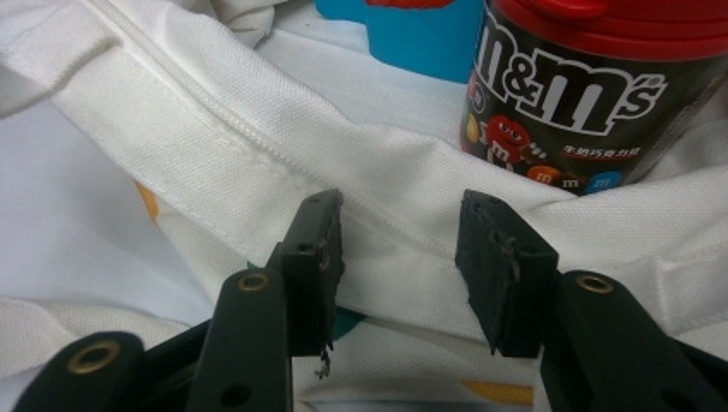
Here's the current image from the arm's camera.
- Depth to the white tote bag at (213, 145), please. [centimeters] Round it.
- About 11 cm.
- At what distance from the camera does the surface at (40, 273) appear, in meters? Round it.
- About 0.13 m.
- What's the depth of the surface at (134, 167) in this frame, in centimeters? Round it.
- About 11 cm.
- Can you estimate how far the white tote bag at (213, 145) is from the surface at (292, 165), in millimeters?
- About 24 mm.
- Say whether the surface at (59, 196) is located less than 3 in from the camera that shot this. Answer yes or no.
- No.
